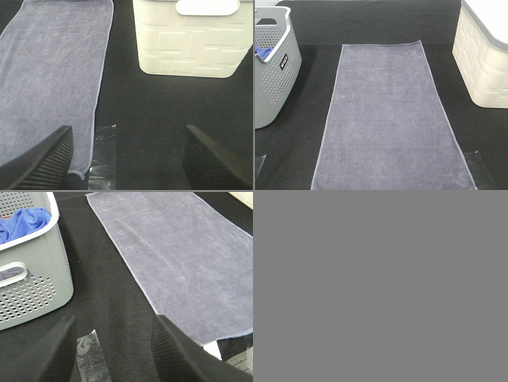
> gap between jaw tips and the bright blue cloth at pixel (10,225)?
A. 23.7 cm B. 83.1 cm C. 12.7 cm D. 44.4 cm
D
